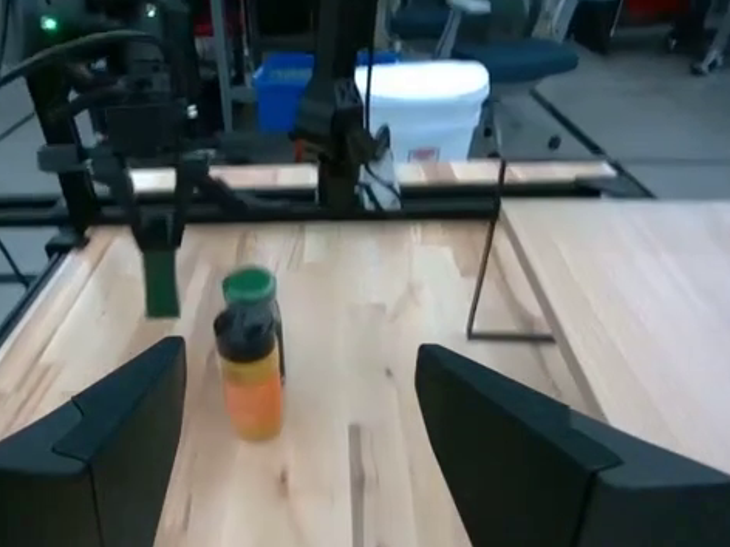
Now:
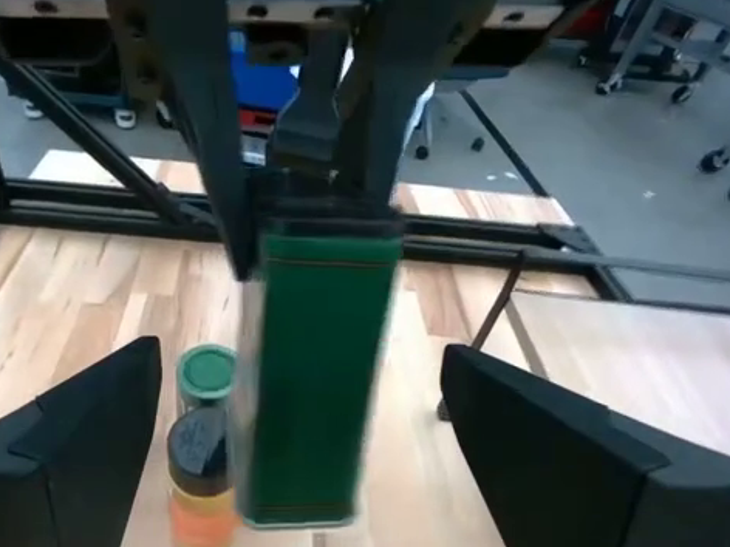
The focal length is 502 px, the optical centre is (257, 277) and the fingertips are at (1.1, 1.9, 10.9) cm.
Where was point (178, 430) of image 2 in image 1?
[227, 317]
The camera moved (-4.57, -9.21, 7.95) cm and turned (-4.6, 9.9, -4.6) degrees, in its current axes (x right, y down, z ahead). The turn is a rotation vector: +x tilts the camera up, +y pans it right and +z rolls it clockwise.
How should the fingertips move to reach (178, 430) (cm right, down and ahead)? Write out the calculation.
In image 1: (227, 317)
Lens distortion: small
With the camera's turn undone = (227, 317) rotated by (4.6, -9.9, 4.6) degrees = (137, 271)
Shift in y = 271 − 430 = -159 px
Pixels from centre = 271 − 277 = -6 px
Depth = (focal length × move down − pixels from centre × move ahead) ÷ shift = (502 × (-9.21) − (-6) × 7.95) ÷ (-159) = (-4623.42 − (-47.7)) ÷ (-159) = -4575.72 ÷ (-159) = 28.8 cm
Right of the camera = (x − centre x) × depth ÷ focal length = (178 − 257) × 28.8 ÷ 502 = -4.5 cm
Down from the camera = (y − centre y) × depth ÷ focal length = (430 − 277) × 28.8 ÷ 502 = 8.8 cm
Offset = (right, down, depth) − fingertips = (-4.5, 8.8, 28.8) − (1.1, 1.9, 10.9) = (-5.6, 6.9, 17.9) cm
Between the fingers? no
